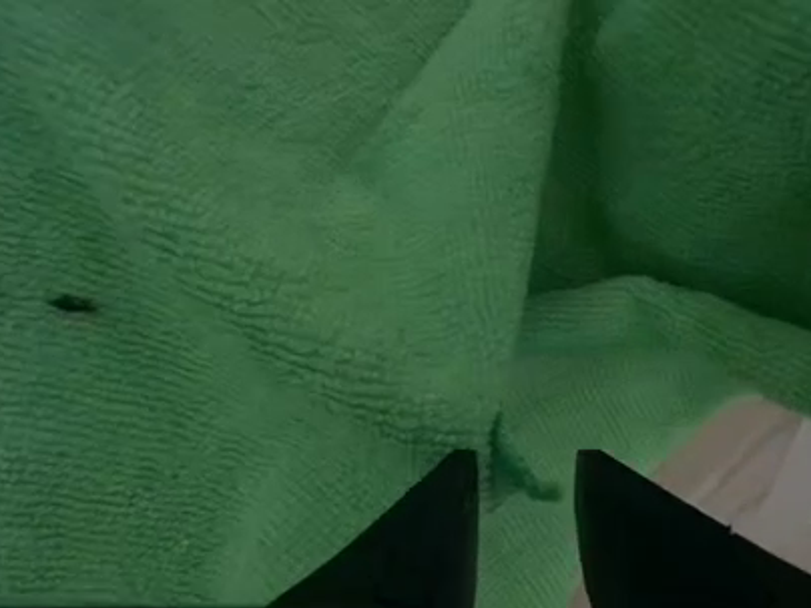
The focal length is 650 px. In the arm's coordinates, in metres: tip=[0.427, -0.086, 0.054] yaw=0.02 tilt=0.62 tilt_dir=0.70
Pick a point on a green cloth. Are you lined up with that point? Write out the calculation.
Green cloth: pixel (498, 227)
Going straight down, the gripper lands at: (404, 451)
Error right in the image ≈ 0.004 m
Error up in the image ≈ 0.047 m
Image right, in the arm's axes = (cos(yaw), sin(yaw)) = (cos(0.02), sin(0.02)) = (1.000, 0.020)
Image up, in the arm's axes = (-sin(yaw), cos(yaw)) = (-0.020, 1.000)
Move = error right × image right + error up × image up = 0.004 × (1.000, 0.020) + 0.047 × (-0.020, 1.000) = (0.003, 0.047) m
Goal = tip + move = (0.427, -0.086) + (0.003, 0.047) = (0.430, -0.039) m
Distance to move = √(0.003² + 0.047²) = 0.047 m
Lined up (within 0.02 m)? 0.047 ≥ 0.02, so no
